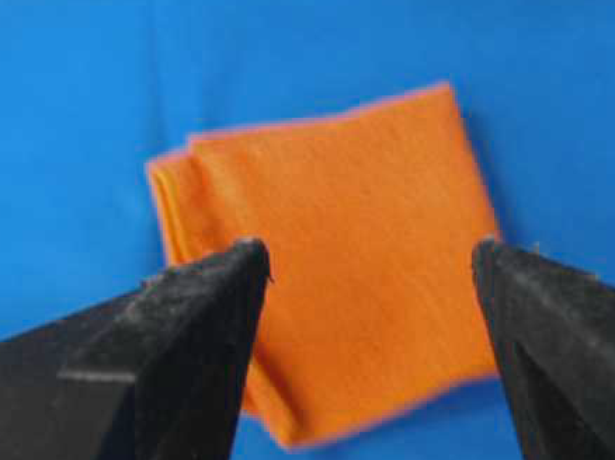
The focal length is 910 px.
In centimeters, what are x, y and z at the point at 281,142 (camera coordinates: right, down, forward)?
(-1.2, -4.0, 41.6)

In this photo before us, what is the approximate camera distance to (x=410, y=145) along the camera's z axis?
0.412 m

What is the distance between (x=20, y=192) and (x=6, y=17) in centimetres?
10.6

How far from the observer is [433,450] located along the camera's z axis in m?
0.363

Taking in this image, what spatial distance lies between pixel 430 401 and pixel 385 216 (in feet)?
0.270

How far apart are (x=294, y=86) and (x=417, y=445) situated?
0.184m

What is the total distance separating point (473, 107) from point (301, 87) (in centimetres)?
8.5

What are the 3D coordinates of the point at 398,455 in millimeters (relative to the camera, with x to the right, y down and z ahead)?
(36, 90, 364)

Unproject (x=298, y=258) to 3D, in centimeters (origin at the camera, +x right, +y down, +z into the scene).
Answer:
(-0.4, 1.2, 39.2)

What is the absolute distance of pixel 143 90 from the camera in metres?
0.454

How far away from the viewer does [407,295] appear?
38.4cm

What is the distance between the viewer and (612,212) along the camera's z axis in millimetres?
407

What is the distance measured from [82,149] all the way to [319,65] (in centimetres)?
12.2

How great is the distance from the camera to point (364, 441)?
1.208 feet

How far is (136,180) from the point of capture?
0.433 m

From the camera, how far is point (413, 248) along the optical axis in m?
0.392

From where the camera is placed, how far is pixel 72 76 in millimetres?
462

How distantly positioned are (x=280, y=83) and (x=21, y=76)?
13.1 cm
